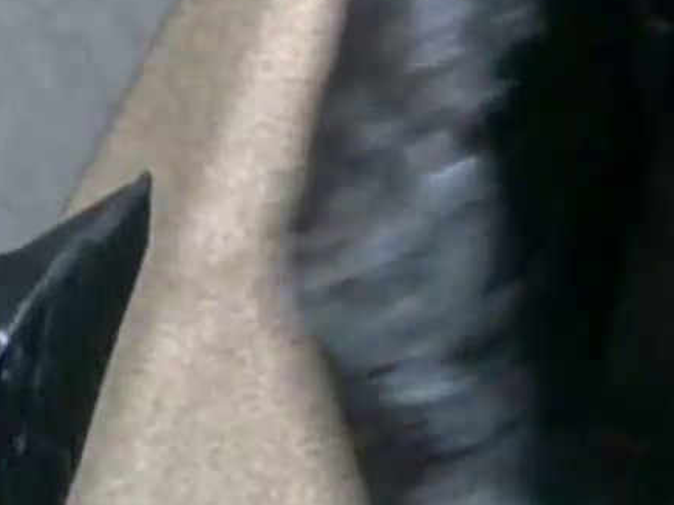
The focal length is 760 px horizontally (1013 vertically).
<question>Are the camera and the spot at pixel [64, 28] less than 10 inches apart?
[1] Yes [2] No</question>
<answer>2</answer>
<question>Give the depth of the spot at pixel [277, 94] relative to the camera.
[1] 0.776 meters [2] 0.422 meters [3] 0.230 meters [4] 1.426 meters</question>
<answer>2</answer>
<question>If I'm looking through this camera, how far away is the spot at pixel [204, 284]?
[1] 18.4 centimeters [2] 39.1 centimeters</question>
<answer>2</answer>
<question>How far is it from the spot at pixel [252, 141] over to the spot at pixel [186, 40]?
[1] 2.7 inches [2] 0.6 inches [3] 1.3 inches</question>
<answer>1</answer>
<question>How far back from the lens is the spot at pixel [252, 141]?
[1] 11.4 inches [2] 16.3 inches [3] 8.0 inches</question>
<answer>2</answer>
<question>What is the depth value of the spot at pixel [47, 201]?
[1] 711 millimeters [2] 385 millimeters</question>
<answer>2</answer>
